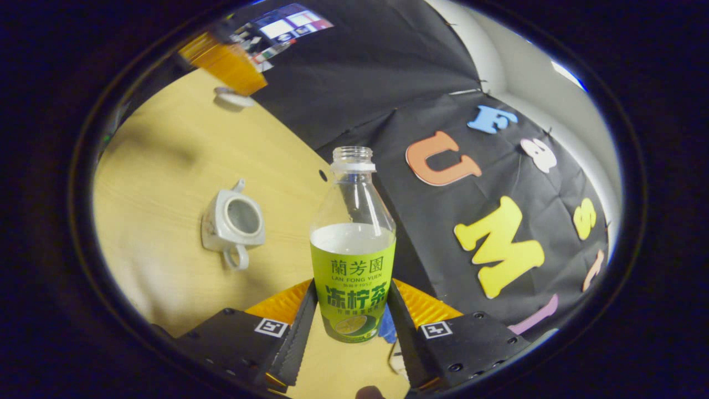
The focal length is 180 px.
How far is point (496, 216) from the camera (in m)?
0.53
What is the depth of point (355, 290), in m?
0.10
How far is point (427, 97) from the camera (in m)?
0.95
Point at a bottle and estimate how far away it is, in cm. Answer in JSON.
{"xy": [353, 229], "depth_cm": 10.0}
